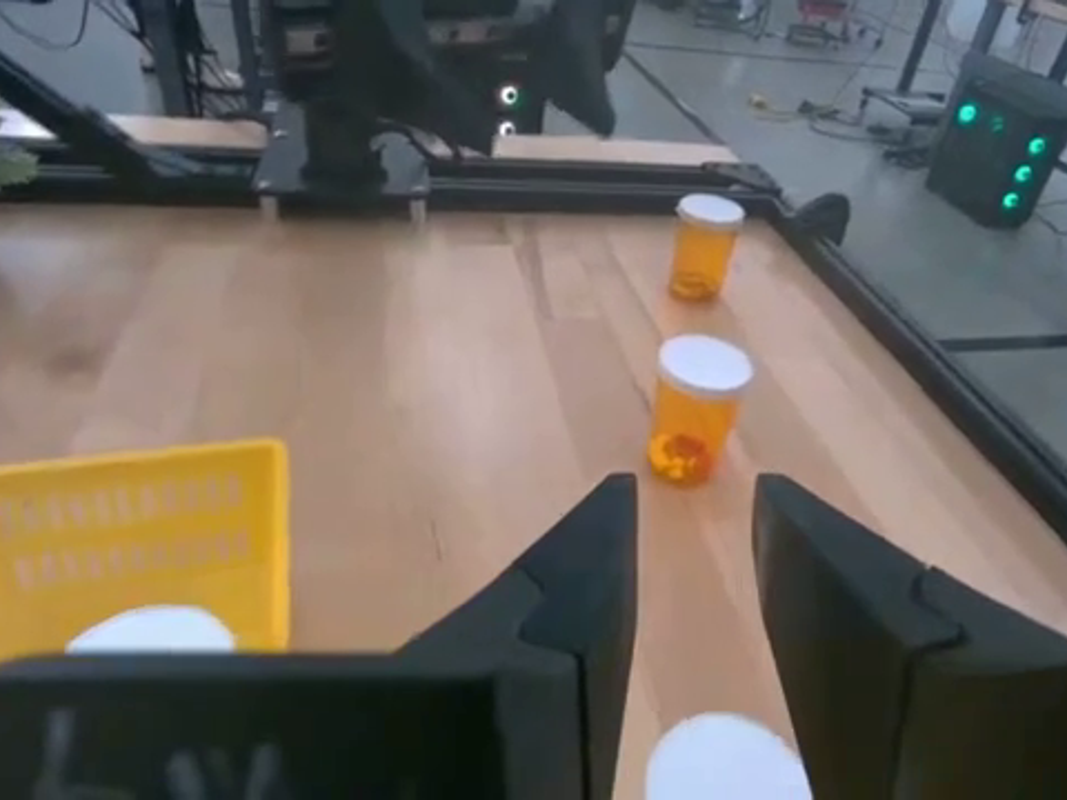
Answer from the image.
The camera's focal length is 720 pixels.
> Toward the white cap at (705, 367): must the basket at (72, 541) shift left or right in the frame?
right
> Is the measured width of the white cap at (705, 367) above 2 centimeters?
yep
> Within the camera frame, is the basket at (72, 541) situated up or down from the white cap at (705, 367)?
down
